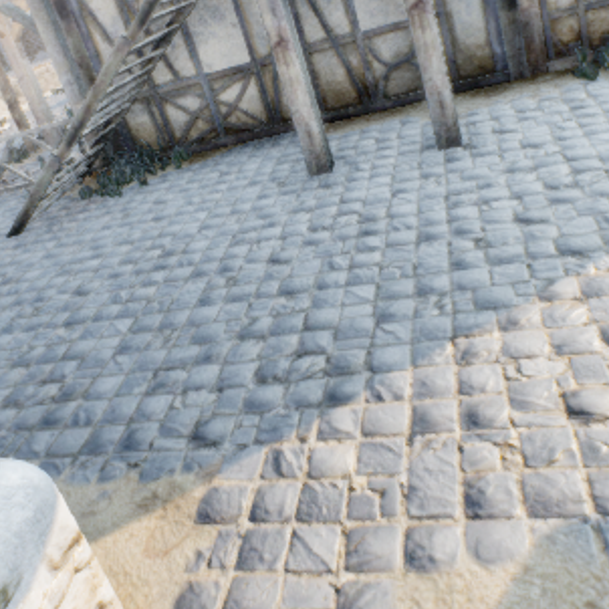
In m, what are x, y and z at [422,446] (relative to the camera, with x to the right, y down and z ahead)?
(0.56, 0.65, 3.36)

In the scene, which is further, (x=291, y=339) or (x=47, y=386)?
(x=47, y=386)

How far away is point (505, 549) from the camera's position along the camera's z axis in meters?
2.82

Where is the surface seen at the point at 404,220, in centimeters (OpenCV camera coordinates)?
(83, -74, 543)

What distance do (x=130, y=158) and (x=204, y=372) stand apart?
5.80 metres

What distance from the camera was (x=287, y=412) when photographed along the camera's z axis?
151 inches

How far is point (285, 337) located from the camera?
447 cm

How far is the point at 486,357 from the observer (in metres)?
3.76

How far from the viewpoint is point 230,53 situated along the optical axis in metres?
8.13

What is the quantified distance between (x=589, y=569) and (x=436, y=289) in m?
2.10

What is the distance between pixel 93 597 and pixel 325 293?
2.61 m

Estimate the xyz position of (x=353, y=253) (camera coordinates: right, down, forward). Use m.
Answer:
(0.38, -0.45, 5.21)

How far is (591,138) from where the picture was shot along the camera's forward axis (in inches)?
227

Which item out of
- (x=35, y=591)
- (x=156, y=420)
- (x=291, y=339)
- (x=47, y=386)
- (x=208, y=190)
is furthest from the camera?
(x=208, y=190)

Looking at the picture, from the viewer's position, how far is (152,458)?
3.83m

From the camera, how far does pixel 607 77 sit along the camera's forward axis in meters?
6.94

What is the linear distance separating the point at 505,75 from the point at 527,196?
10.7 ft

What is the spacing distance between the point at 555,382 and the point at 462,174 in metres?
2.89

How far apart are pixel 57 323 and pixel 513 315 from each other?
377 centimetres

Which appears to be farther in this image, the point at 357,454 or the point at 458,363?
the point at 458,363

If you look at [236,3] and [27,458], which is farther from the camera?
[236,3]

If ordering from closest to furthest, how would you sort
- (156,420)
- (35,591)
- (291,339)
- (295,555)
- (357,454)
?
(35,591) → (295,555) → (357,454) → (156,420) → (291,339)

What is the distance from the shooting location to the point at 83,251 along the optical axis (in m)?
6.97
